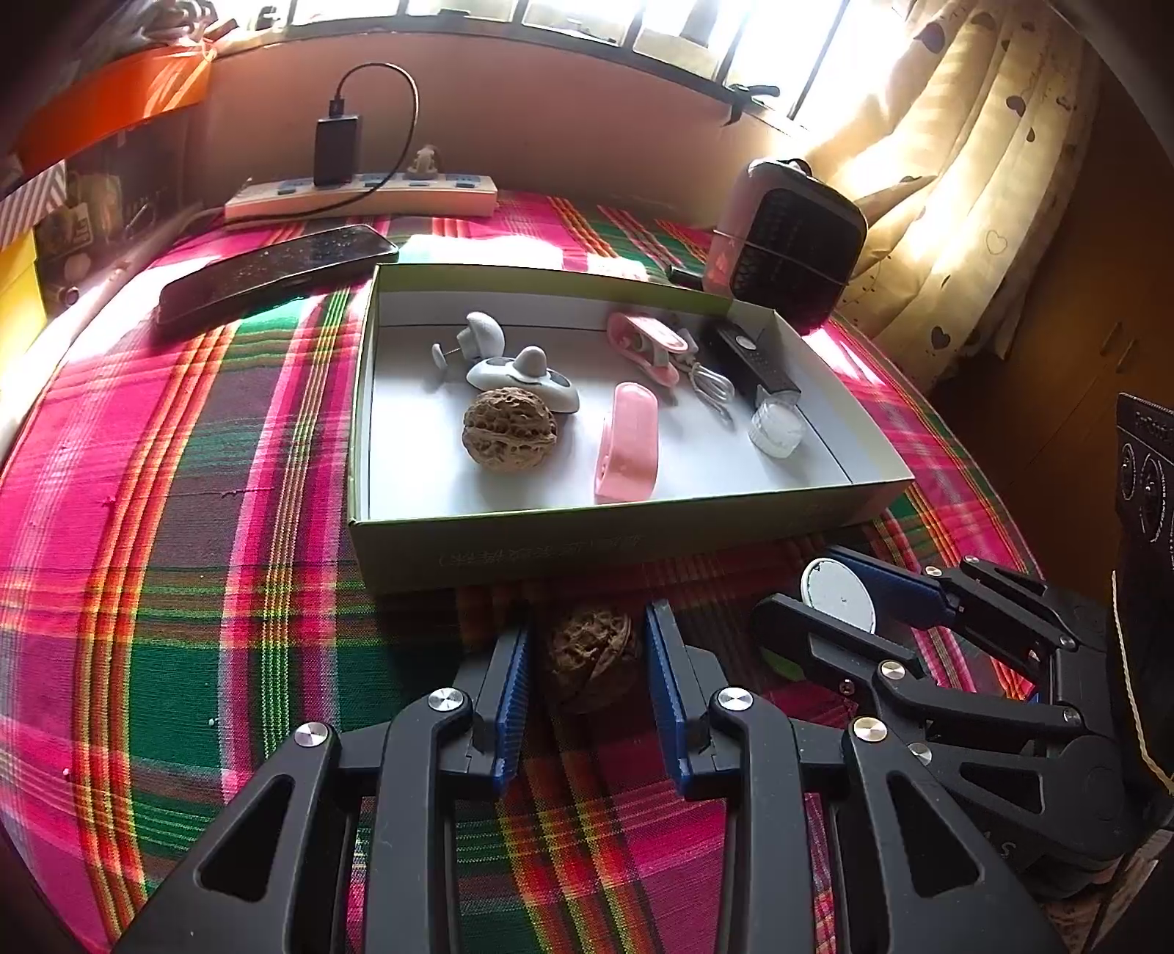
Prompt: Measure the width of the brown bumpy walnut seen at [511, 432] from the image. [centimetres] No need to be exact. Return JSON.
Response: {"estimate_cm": 3}

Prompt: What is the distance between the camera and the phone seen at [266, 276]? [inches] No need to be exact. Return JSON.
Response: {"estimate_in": 8}

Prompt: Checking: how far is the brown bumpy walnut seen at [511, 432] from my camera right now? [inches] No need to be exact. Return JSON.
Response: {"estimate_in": 6}

